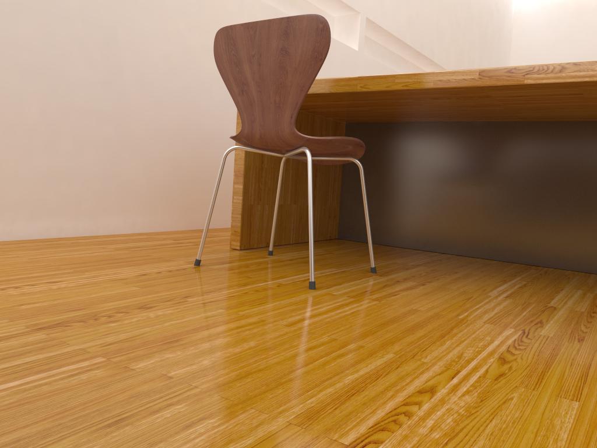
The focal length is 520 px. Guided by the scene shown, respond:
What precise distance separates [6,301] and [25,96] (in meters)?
1.03

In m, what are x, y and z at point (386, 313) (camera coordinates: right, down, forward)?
(0.19, 0.19, 1.12)

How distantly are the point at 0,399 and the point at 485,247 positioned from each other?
188 cm

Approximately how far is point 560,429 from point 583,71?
976 mm

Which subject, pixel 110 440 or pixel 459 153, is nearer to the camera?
pixel 110 440

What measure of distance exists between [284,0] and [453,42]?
104 inches

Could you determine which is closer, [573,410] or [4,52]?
[573,410]

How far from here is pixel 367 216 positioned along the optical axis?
160 centimetres

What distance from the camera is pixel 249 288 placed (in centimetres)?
128

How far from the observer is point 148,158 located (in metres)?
2.24

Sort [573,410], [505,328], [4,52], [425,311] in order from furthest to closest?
[4,52]
[425,311]
[505,328]
[573,410]

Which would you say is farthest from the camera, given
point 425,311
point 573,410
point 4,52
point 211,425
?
point 4,52

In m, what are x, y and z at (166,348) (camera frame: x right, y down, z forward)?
(-0.21, 0.19, 0.81)

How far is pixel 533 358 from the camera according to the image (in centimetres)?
88

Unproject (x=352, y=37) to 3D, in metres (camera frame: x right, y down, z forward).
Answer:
(0.38, -1.33, 3.68)

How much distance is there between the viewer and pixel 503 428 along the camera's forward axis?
608 millimetres

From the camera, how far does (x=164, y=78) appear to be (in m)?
2.27

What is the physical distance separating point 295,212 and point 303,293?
95cm

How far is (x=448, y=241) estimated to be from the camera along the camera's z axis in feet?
7.22

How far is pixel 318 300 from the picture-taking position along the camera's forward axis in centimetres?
120

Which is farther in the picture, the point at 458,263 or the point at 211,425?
the point at 458,263

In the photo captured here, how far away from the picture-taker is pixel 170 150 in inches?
92.0

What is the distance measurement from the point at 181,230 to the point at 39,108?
831 millimetres
